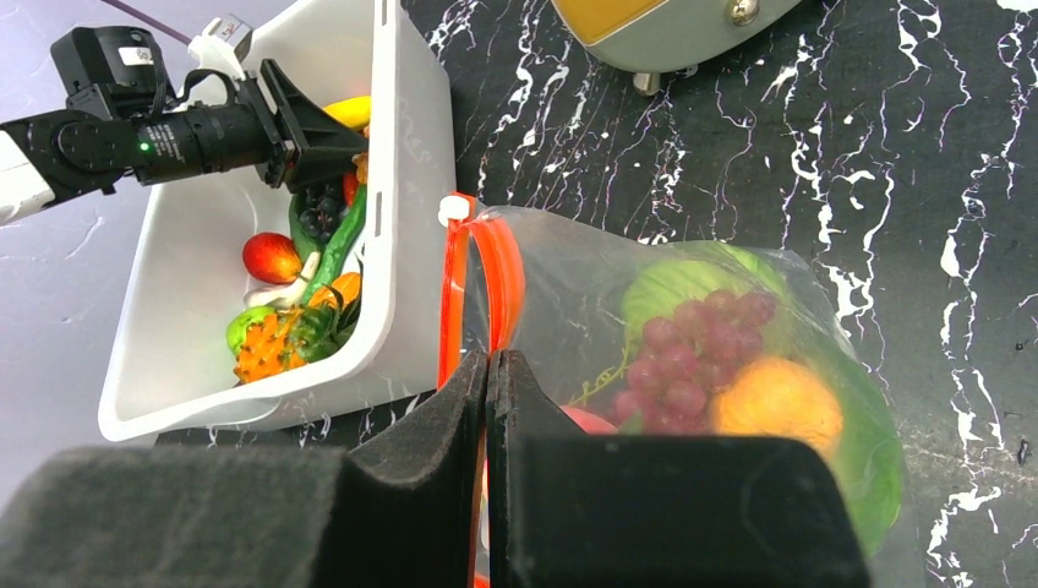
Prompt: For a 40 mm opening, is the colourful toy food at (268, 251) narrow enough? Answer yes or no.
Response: No

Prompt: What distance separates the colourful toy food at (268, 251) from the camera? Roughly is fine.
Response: Around 566 mm

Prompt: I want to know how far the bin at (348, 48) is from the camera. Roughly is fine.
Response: Around 571 mm

